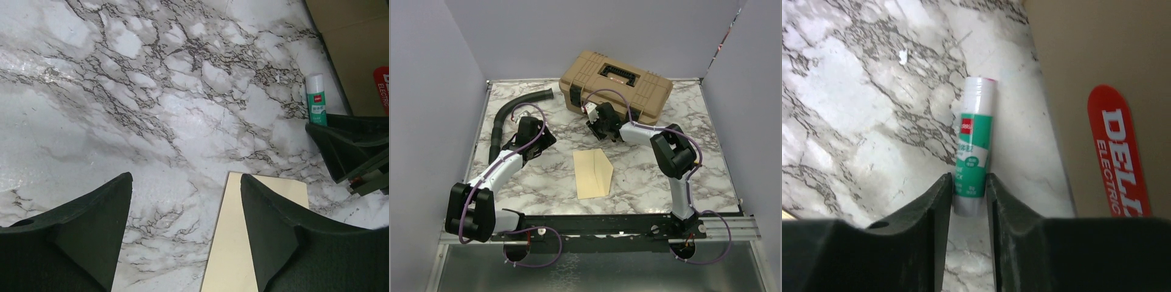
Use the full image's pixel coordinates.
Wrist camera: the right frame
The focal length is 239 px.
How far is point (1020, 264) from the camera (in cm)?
4.9
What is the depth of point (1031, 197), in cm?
16.3
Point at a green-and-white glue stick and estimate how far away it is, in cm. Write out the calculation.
Position in the image: (975, 146)
Opposite edges: (966, 216), (982, 77)
Size in pixels = √((982 − 966)² + (216 − 77)²) = 140 px
Actual size ≈ 8.4 cm
Depth = focal length × actual size / size in pixels = 239 × 8.4 / 140 = 14.3 cm
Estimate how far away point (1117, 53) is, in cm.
7.5
